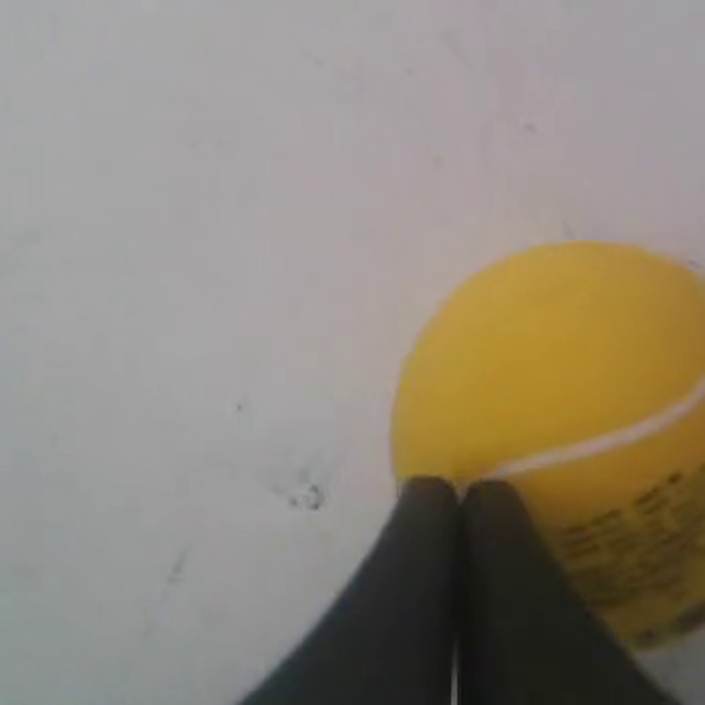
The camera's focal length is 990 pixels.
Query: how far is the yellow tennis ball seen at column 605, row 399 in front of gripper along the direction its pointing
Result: 0.02 metres
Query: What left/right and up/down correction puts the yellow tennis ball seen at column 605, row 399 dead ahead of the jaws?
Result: right by 0.02 metres and up by 0.01 metres
